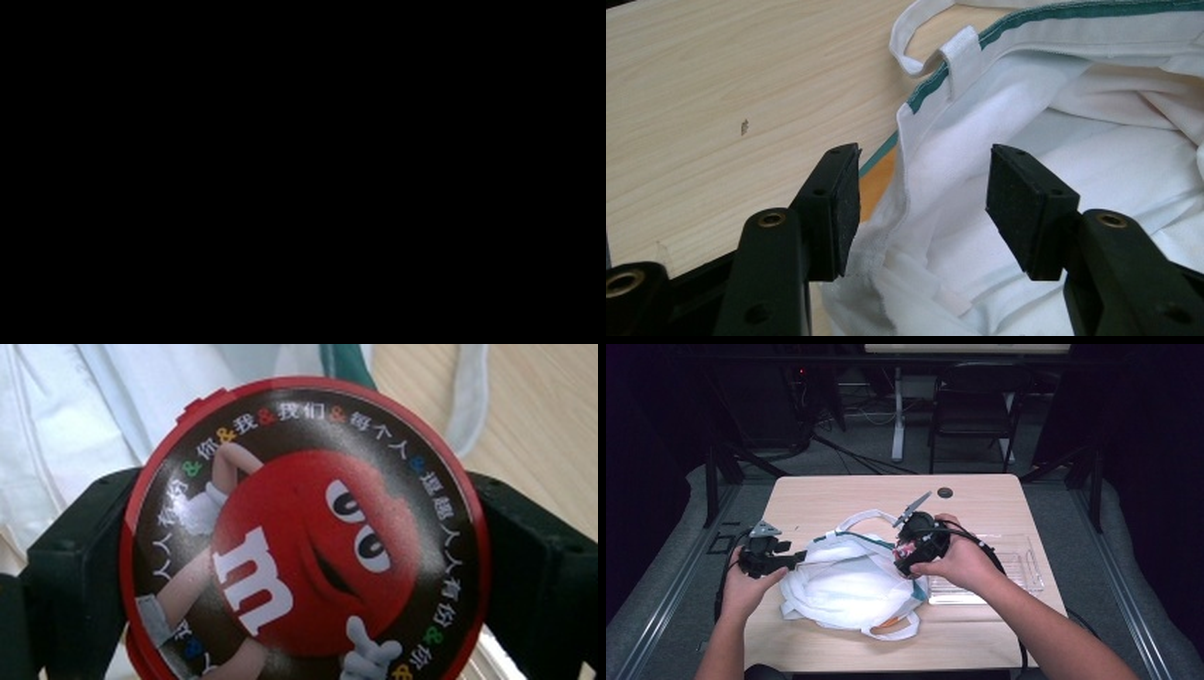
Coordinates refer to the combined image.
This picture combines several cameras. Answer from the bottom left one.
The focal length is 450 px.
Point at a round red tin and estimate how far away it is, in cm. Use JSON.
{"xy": [304, 553], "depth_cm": 7.4}
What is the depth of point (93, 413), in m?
0.28
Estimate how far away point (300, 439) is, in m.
0.08
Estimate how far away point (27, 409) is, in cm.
27.6
